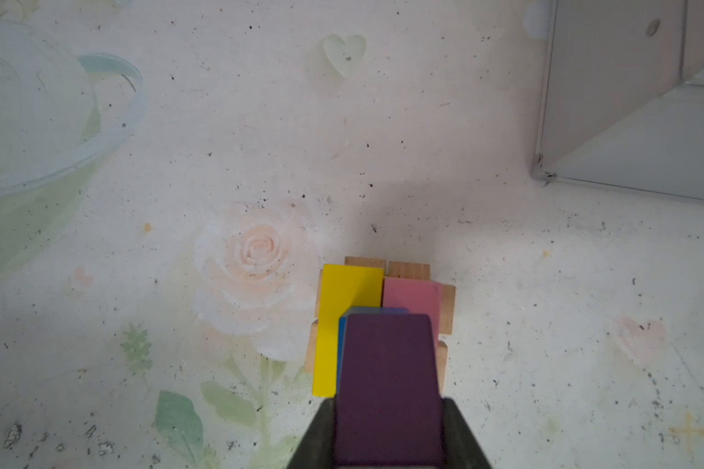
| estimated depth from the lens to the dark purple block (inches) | 3.4 |
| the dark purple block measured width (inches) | 1.1 |
